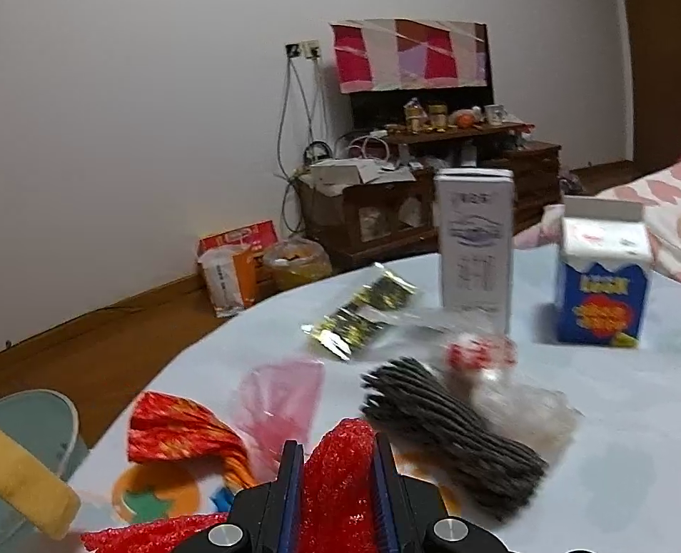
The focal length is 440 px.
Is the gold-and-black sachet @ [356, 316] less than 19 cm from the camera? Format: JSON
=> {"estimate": false}
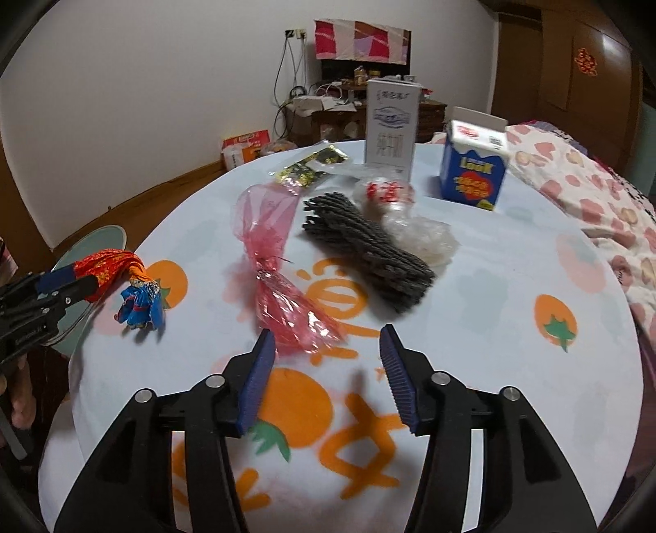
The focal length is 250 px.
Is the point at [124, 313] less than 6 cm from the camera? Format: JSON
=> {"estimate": false}
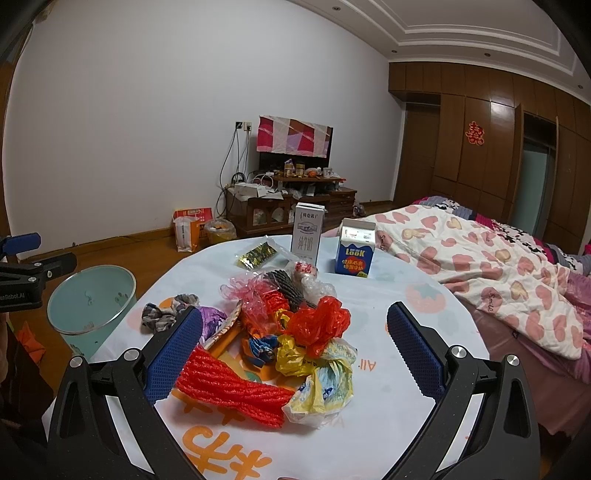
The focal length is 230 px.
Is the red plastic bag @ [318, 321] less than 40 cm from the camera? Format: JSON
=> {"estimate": true}
